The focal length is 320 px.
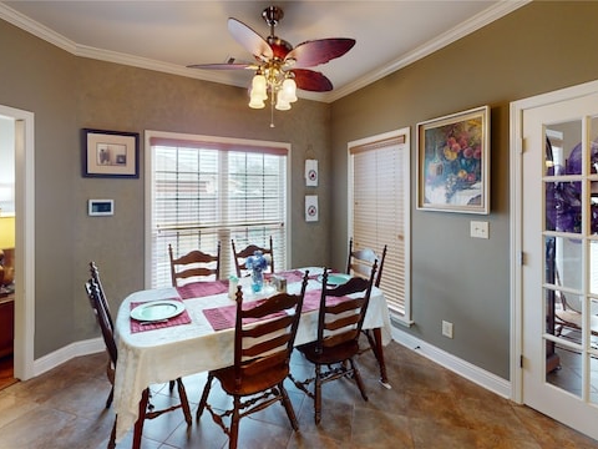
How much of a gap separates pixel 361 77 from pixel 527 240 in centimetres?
227

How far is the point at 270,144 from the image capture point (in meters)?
3.73

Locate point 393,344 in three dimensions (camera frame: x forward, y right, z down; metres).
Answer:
(3.24, 0.92, 1.19)

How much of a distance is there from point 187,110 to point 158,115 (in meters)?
0.30

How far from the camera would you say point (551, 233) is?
7.19 feet

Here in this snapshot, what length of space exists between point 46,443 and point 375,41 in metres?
3.68

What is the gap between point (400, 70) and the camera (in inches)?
125

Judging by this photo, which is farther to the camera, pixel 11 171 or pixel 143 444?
pixel 11 171

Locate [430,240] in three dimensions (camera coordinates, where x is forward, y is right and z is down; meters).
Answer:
(2.97, 1.17, 0.14)

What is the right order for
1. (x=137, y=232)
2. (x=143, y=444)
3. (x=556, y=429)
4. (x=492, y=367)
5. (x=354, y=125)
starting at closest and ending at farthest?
(x=143, y=444)
(x=556, y=429)
(x=492, y=367)
(x=137, y=232)
(x=354, y=125)

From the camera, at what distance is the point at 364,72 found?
11.2 feet

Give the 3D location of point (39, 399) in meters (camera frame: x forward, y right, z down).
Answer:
(2.13, -1.85, 1.25)

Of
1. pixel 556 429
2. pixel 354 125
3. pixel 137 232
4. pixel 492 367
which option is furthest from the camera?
pixel 354 125

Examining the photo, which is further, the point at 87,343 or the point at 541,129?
the point at 87,343

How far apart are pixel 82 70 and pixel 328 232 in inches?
123

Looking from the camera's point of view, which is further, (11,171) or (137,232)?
(11,171)

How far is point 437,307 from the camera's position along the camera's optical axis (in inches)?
115

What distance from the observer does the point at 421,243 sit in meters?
3.05

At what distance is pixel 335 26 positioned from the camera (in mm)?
2499

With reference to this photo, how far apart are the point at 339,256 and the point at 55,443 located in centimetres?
315

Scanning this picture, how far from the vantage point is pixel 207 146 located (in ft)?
10.9

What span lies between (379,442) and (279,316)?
0.93 meters

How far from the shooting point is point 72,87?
2676 mm
